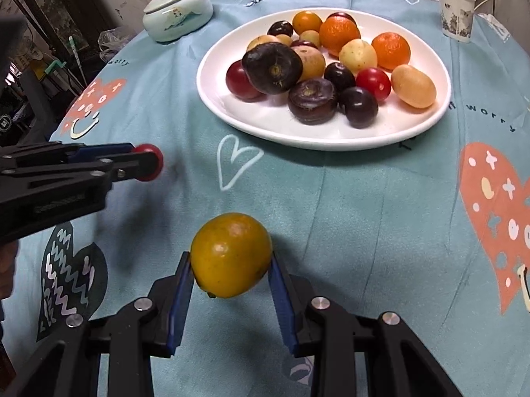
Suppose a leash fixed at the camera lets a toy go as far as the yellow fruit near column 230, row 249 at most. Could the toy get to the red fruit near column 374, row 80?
no

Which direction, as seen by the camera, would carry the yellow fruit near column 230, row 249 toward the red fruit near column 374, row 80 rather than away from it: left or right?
right

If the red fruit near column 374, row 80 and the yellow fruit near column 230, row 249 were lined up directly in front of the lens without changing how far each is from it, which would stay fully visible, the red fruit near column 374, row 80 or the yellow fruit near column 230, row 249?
the yellow fruit

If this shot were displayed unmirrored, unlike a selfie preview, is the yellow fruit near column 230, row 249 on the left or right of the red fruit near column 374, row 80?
left

